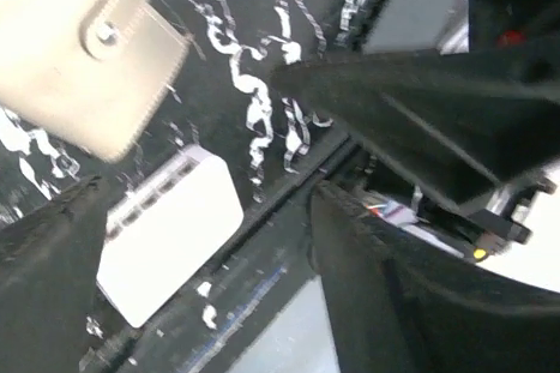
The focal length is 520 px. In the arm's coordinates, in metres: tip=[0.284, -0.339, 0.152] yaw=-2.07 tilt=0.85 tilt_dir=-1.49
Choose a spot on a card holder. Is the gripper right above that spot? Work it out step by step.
Card holder: pixel (53, 36)
Spot straight below the gripper: (29, 84)
Error right in the image: about 0.014 m
Error up in the image: about 0.019 m
Image right, in the arm's axes = (cos(yaw), sin(yaw)) = (cos(-2.07), sin(-2.07)) = (-0.479, -0.878)
Image up, in the arm's axes = (-sin(yaw), cos(yaw)) = (0.878, -0.479)
Move = error right * image right + error up * image up = 0.014 * (-0.479, -0.878) + 0.019 * (0.878, -0.479) = (0.010, -0.021) m
Target = tip + move = (0.284, -0.339) + (0.010, -0.021) = (0.294, -0.360) m
Distance to move = sqrt(0.010^2 + (-0.021)^2) = 0.023 m
Lined up (within 0.02 m)? 0.023 >= 0.02, so no
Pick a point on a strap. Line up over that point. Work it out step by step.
Strap: pixel (109, 28)
Spot straight below the gripper: (29, 84)
Error right in the image: about 0.039 m
Error up in the image: about 0.018 m
Image right, in the arm's axes = (cos(yaw), sin(yaw)) = (cos(-2.07), sin(-2.07)) = (-0.479, -0.878)
Image up, in the arm's axes = (-sin(yaw), cos(yaw)) = (0.878, -0.479)
Move = error right * image right + error up * image up = 0.039 * (-0.479, -0.878) + 0.018 * (0.878, -0.479) = (-0.003, -0.043) m
Target = tip + move = (0.284, -0.339) + (-0.003, -0.043) = (0.281, -0.382) m
Distance to move = sqrt((-0.003)^2 + (-0.043)^2) = 0.043 m
Lined up before moving (within 0.02 m)? 0.043 >= 0.02, so no
